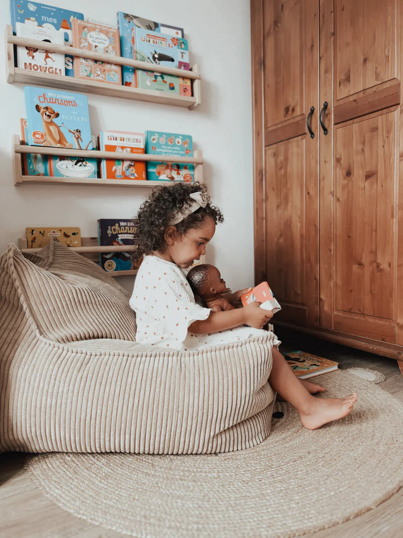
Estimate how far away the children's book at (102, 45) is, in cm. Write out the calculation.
Opposite edges: (96, 23), (96, 80)
True size ≈ 25.2 cm
Size in the image = 80 - 23 = 57 px
Focal length ≈ 380 px
Depth = focal length × true size / size in the image = 380 × 25.2 / 57 = 168.0 cm
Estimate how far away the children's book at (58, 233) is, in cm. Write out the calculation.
Opposite edges: (26, 238), (80, 237)
True size ≈ 23.2 cm
Size in the image = √((80 - 26)² + (238 - 237)²) = 54 px
Depth = focal length × true size / size in the image = 380 × 23.2 / 54 = 163.3 cm
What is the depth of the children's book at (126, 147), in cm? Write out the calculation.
Opposite edges: (122, 132), (122, 179)
True size ≈ 21.8 cm
Size in the image = 179 - 132 = 47 px
Depth = focal length × true size / size in the image = 380 × 21.8 / 47 = 176.3 cm
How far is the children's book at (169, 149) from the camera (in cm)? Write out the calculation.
Opposite edges: (169, 133), (169, 181)
True size ≈ 23.9 cm
Size in the image = 181 - 133 = 48 px
Depth = focal length × true size / size in the image = 380 × 23.9 / 48 = 189.2 cm
